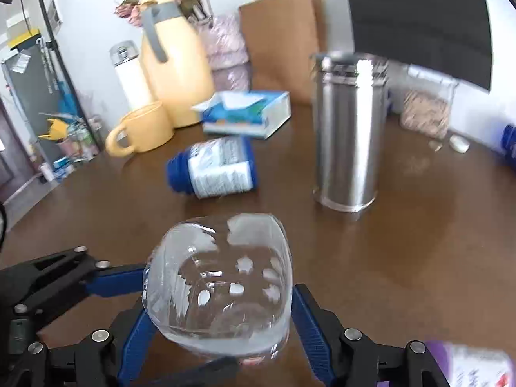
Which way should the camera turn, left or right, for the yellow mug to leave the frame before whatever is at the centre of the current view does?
right
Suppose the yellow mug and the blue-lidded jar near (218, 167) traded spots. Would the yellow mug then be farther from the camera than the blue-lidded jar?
no
